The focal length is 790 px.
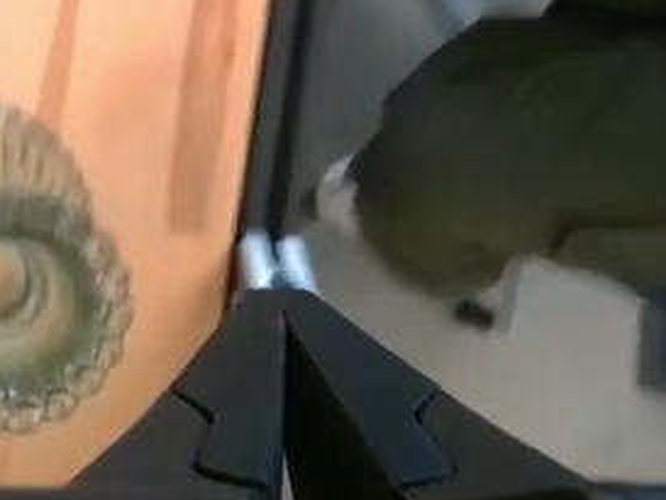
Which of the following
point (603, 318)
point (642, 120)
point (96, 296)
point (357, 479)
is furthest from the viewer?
point (603, 318)

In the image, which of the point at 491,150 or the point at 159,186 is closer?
the point at 159,186

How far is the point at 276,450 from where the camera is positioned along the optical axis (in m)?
0.066

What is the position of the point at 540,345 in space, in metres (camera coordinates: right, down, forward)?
(0.306, 0.141, 1.270)

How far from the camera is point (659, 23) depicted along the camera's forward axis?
2.180 ft

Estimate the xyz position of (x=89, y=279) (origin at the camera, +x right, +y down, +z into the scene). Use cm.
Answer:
(-6.9, 0.8, 21.8)

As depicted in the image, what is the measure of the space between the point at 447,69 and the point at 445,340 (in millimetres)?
555

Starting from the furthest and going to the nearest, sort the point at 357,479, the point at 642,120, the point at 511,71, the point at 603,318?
the point at 603,318 > the point at 511,71 > the point at 642,120 > the point at 357,479

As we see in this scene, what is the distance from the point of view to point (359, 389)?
7.7 cm

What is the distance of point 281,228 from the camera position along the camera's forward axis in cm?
24.3

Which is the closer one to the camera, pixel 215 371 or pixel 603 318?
pixel 215 371

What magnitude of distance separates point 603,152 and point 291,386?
58.8cm

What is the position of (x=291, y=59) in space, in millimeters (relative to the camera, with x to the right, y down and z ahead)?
(-13, -57, 235)

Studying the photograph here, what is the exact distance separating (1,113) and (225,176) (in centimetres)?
6.8

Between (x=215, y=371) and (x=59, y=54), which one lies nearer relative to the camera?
(x=215, y=371)

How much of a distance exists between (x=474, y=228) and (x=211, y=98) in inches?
18.92

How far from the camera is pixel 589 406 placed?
4.421ft

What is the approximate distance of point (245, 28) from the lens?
227mm

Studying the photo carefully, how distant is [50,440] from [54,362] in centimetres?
2.3

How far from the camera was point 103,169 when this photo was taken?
0.703 ft

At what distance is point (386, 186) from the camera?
71.3cm

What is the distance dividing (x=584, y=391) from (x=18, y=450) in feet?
4.024

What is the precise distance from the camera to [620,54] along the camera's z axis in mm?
646
